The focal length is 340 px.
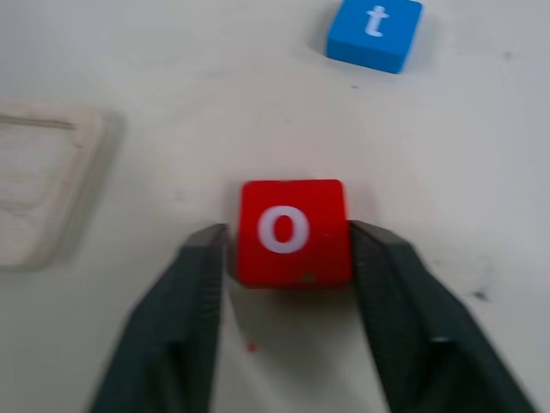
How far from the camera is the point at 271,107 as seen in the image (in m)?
0.138

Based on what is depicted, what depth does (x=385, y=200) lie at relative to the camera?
0.379 ft

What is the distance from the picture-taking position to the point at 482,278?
0.105m

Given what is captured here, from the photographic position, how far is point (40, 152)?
0.408ft

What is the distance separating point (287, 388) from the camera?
0.094 metres

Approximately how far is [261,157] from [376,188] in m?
0.043

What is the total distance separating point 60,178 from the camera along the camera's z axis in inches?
4.75

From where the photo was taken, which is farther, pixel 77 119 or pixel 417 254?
pixel 77 119

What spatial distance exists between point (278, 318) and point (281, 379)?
1.6cm

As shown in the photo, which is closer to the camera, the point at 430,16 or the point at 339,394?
the point at 339,394

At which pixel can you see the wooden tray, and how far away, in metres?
[39, 184], 0.119 metres

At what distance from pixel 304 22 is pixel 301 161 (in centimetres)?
7.3

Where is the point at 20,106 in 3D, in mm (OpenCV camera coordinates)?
(-99, -40, 134)

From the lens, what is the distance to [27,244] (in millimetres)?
110

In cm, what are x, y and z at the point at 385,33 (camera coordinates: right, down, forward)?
(4.5, -6.8, 13.2)

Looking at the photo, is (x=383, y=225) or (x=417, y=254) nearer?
(x=417, y=254)

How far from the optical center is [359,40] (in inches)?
5.19

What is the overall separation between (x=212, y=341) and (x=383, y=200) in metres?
0.071
